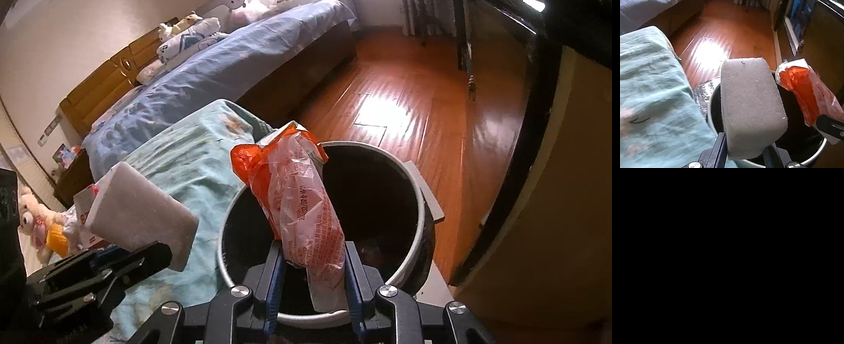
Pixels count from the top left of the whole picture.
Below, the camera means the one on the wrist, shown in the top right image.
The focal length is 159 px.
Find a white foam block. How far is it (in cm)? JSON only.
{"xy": [751, 105], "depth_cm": 7.6}
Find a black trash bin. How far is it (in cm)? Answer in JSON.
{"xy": [812, 154], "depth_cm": 21.2}
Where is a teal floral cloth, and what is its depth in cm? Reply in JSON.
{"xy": [630, 91], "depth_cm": 18.1}
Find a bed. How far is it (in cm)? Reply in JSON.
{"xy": [622, 2], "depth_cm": 47.5}
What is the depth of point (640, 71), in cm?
20.8
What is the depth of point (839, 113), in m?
0.15
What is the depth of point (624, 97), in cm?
17.2
